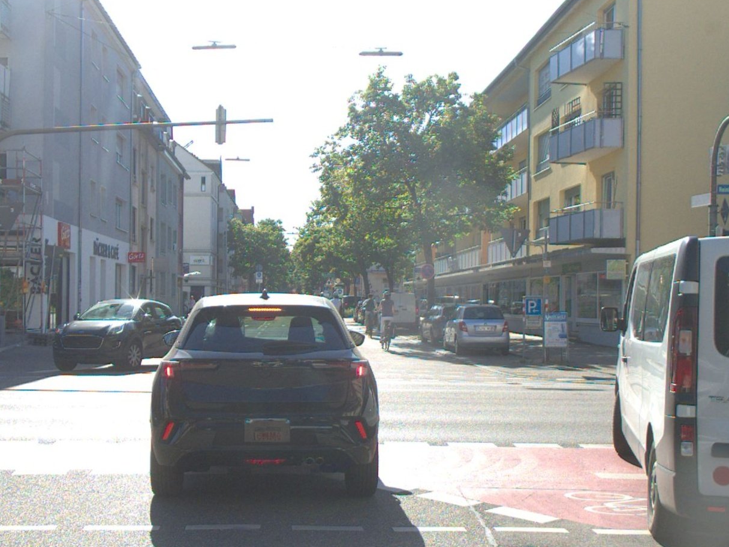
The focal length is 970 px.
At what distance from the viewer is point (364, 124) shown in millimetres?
38911

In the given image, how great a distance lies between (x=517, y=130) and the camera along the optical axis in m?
46.6

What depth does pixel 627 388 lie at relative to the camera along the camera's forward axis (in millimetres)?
9293

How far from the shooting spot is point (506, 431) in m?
11.3

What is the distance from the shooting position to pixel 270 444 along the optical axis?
686cm

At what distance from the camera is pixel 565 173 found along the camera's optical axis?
38430 millimetres

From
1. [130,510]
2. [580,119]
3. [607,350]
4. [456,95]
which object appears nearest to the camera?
[130,510]

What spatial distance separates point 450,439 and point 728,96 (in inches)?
977

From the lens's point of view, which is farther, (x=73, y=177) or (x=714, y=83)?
(x=73, y=177)

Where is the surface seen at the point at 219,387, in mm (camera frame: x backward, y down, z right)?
(-7009, 792, -1059)

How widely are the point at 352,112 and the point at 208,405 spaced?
33.8 meters

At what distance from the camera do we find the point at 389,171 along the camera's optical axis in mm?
37959

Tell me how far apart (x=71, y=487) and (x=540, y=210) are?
122 feet

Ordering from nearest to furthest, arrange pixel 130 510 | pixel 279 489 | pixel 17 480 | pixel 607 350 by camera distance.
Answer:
pixel 130 510, pixel 279 489, pixel 17 480, pixel 607 350

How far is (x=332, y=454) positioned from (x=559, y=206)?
3357 cm

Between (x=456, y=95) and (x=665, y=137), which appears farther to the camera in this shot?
(x=456, y=95)

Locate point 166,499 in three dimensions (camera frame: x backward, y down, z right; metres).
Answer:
(-7.19, 1.62, -1.49)

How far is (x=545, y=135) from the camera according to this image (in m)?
42.5

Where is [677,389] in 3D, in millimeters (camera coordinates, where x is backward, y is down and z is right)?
(-5996, 673, 1897)

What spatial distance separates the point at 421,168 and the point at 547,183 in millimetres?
7396

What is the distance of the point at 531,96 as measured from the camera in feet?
145

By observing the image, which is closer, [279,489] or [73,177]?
[279,489]

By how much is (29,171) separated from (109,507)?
24941 mm
